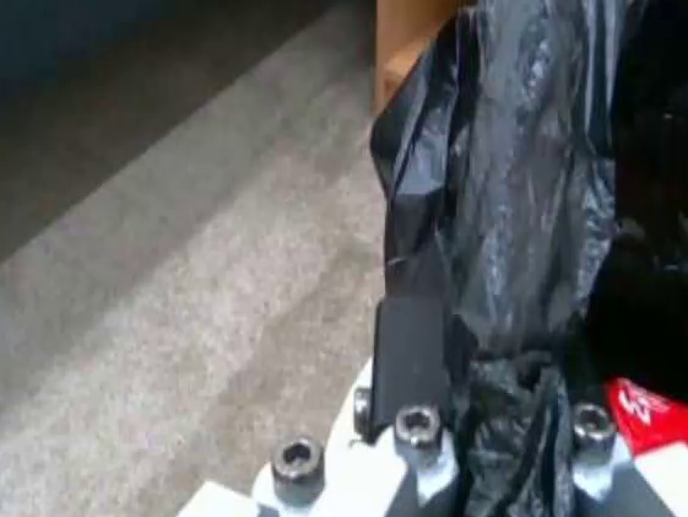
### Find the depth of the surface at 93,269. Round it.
about 69 cm

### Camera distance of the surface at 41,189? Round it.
about 78 cm

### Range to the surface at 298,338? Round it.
about 61 cm

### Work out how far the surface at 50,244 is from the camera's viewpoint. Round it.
about 71 cm

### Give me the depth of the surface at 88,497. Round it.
about 52 cm

